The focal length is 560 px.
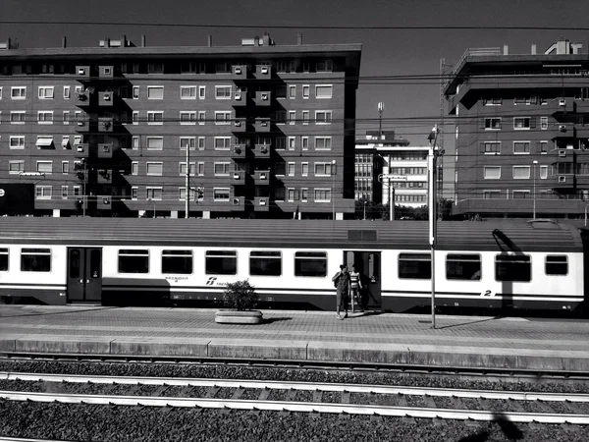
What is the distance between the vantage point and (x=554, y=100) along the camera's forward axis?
57625 millimetres

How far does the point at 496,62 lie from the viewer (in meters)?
56.8

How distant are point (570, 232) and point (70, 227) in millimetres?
18597

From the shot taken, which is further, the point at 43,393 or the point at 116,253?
the point at 116,253

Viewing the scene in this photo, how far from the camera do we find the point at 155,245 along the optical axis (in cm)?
2112

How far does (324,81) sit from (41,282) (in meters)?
36.0

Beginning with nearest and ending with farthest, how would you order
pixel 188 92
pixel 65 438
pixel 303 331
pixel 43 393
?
1. pixel 65 438
2. pixel 43 393
3. pixel 303 331
4. pixel 188 92

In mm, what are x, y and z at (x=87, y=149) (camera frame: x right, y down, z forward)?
(-18907, -6512, 50875)

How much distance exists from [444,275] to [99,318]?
38.8ft

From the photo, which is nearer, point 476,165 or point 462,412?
point 462,412

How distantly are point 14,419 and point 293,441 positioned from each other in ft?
14.8

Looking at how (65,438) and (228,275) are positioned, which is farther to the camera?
(228,275)

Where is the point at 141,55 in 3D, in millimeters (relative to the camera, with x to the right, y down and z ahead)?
(-14284, -15478, 52031)

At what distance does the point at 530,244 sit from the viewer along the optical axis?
64.6ft

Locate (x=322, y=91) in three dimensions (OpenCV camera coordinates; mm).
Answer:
(2618, -12080, 52031)

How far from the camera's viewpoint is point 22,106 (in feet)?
172

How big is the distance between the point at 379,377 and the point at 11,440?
23.0ft

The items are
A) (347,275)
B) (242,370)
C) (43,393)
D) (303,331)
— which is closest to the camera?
(43,393)

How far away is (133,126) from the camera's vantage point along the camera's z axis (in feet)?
169

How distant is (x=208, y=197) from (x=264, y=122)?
865 centimetres

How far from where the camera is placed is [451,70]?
73.6 metres

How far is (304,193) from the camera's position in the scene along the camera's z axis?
5169 cm

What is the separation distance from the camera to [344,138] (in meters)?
54.3
